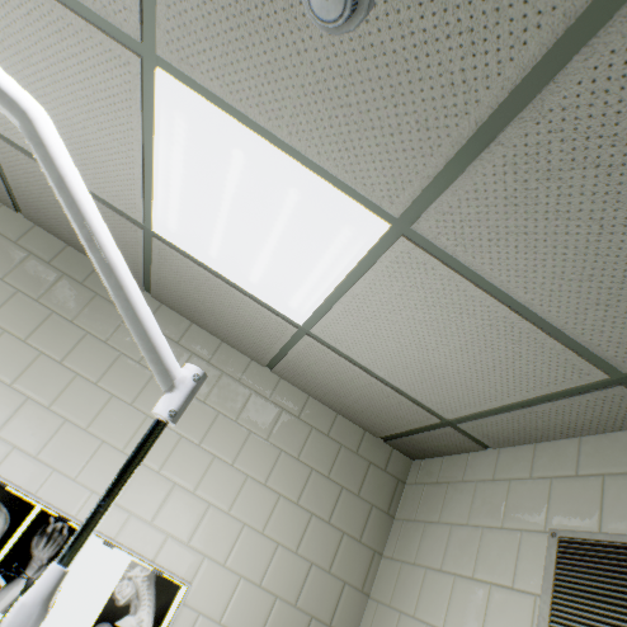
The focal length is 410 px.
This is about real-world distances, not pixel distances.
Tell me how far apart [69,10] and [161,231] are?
3.20 ft

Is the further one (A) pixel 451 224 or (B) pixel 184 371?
(A) pixel 451 224

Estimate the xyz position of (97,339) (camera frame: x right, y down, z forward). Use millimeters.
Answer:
(-1413, 170, 2613)

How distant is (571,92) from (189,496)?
2.59 meters

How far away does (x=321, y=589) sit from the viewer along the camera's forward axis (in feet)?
8.24

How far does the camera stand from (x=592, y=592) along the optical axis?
1472 mm

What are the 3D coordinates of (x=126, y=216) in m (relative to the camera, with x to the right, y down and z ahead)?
(-1.02, -0.52, 2.18)

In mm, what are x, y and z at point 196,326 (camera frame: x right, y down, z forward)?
(-843, 96, 2885)

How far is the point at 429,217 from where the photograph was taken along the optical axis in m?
1.33

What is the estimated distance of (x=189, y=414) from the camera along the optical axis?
2.64 meters

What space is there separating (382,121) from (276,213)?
61cm

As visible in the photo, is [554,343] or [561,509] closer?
[554,343]

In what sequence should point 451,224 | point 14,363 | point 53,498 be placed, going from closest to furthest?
point 451,224
point 53,498
point 14,363

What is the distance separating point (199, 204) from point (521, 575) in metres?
2.14

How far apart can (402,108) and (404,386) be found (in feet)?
5.01

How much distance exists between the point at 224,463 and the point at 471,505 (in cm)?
149

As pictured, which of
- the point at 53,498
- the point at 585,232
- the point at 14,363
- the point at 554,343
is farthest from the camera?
the point at 14,363

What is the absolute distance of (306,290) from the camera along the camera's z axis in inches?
76.8

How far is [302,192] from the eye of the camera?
1.48 meters

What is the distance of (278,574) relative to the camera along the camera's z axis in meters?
2.46

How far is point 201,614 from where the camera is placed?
2244mm

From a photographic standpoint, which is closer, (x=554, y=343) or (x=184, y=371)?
(x=184, y=371)

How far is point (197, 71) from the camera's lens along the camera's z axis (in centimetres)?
128
